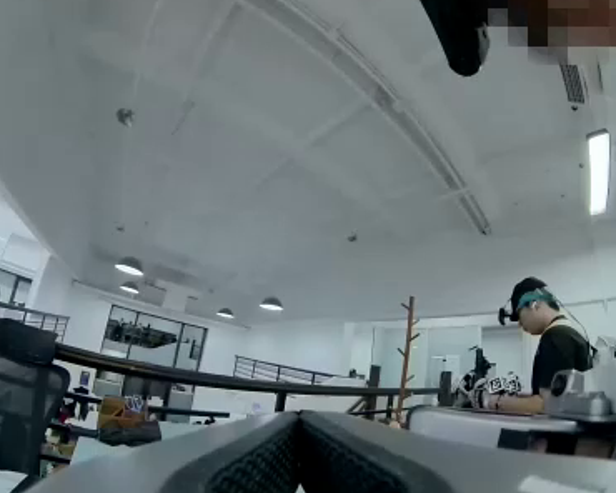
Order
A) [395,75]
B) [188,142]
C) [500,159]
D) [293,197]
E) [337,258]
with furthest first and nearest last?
[337,258] > [293,197] > [188,142] > [500,159] > [395,75]

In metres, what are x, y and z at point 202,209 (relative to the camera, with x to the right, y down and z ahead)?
(-1.998, -0.753, 4.605)

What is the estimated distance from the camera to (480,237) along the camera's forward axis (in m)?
3.997

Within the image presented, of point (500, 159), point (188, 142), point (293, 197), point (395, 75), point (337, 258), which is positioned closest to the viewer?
point (395, 75)

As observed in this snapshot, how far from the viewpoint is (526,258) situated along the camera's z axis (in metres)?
3.393

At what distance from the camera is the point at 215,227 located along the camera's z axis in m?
5.088

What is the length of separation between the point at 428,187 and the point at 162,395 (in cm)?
965.2

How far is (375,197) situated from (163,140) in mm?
3180

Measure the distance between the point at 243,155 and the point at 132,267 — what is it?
274.1 cm

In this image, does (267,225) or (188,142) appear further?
(267,225)

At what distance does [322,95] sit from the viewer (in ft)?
8.240

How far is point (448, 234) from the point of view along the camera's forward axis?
14.189 feet

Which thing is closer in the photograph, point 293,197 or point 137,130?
point 137,130

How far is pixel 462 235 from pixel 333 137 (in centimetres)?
296.7

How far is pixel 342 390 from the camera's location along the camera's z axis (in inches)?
73.89

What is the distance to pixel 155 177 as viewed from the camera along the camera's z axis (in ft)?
12.570

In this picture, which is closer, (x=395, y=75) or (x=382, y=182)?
(x=395, y=75)

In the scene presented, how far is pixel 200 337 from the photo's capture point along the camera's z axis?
22.033 feet

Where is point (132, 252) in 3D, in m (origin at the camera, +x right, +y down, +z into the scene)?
(-4.722, 0.021, 5.963)

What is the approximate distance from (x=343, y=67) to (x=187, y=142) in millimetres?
2303

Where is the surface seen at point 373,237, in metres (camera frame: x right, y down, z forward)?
(1.292, -0.198, 4.906)

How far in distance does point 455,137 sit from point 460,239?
2.328m

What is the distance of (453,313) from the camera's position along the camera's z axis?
148.94 inches
